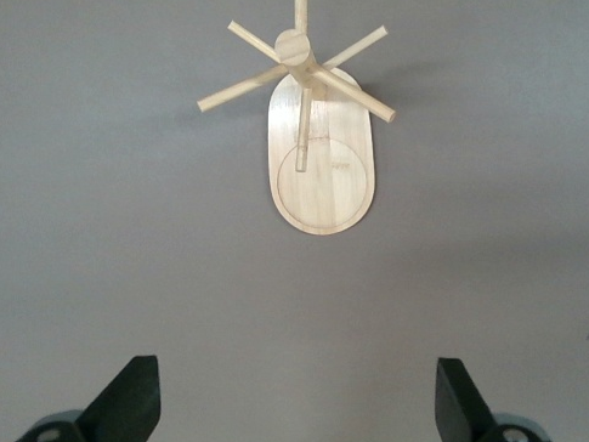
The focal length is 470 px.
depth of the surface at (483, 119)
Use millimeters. 590 mm
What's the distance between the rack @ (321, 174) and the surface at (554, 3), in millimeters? 363 mm
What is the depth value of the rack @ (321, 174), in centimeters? 61.7 cm
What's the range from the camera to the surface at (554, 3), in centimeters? 55.6 cm
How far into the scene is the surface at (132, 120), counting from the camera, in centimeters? 63.3 cm
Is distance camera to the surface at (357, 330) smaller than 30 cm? nope
